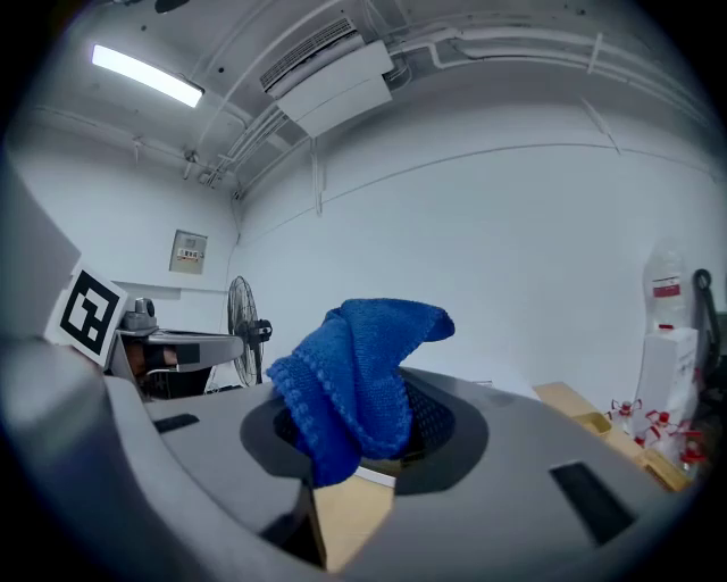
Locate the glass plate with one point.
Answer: can't see any glass plate
Where in the image do you see a blue knitted cloth, and how far from the camera (in metres)?
Answer: column 359, row 382, 0.08 meters
If you measured straight from point column 224, row 271 to point column 320, row 293 with a ruler, what would you get?
Answer: roughly 1.94 meters
